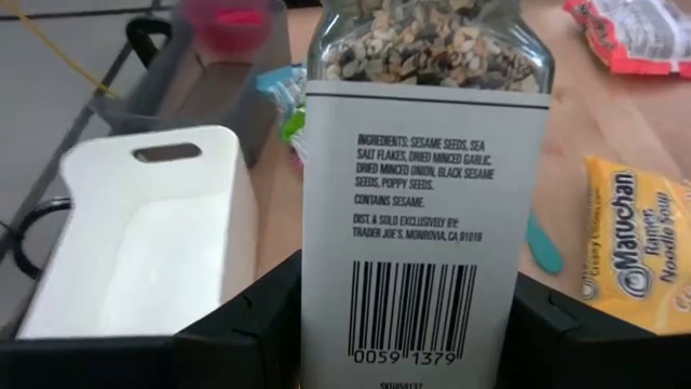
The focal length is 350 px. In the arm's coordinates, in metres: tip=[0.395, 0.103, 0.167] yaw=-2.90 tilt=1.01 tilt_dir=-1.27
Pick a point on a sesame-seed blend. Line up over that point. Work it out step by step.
Sesame-seed blend: at (425, 195)
Going straight down, the gripper lands at: (380, 259)
Error right in the picture ≈ 0.008 m
Error up in the picture ≈ -0.012 m, after correcting for the viewing angle (in raw pixels, the point is above the landing spot)
Picture right, in the arm's axes = (cos(yaw), sin(yaw)) = (cos(-2.90), sin(-2.90)) = (-0.971, -0.239)
Picture up, in the arm's axes = (-sin(yaw), cos(yaw)) = (0.239, -0.971)
Move = error right · picture right + error up · picture up = 0.008 · (-0.971, -0.239) + (-0.012) · (0.239, -0.971) = (-0.011, 0.010) m
Target = tip + move = (0.395, 0.103) + (-0.011, 0.010) = (0.384, 0.113) m
Distance to move = √((-0.011)² + 0.010²) = 0.015 m
Already lined up (within 0.02 m)? 0.015 < 0.02, so yes
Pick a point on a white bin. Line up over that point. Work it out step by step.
White bin: at (151, 254)
Going straight down, the gripper lands at: (380, 259)
Error right in the picture ≈ -0.197 m
Error up in the picture ≈ 0.095 m
Picture right, in the arm's axes = (cos(yaw), sin(yaw)) = (cos(-2.90), sin(-2.90)) = (-0.971, -0.239)
Picture up, in the arm's axes = (-sin(yaw), cos(yaw)) = (0.239, -0.971)
Move = error right · picture right + error up · picture up = -0.197 · (-0.971, -0.239) + 0.095 · (0.239, -0.971) = (0.214, -0.045) m
Target = tip + move = (0.395, 0.103) + (0.214, -0.045) = (0.609, 0.058) m
Distance to move = √(0.214² + (-0.045)²) = 0.219 m
Already lined up (within 0.02 m)? 0.219 ≥ 0.02, so no
